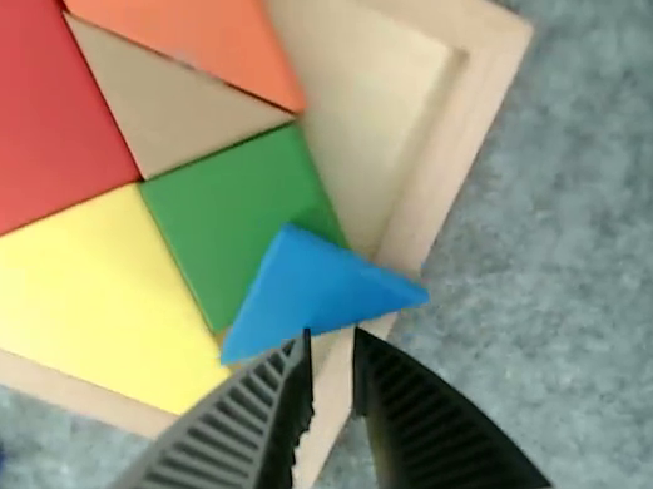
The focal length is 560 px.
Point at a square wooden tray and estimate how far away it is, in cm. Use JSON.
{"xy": [484, 79], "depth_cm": 11.2}
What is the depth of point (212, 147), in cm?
11.6
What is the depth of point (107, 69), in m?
0.112
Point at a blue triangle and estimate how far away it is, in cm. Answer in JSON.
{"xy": [320, 287], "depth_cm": 12.0}
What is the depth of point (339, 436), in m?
0.146
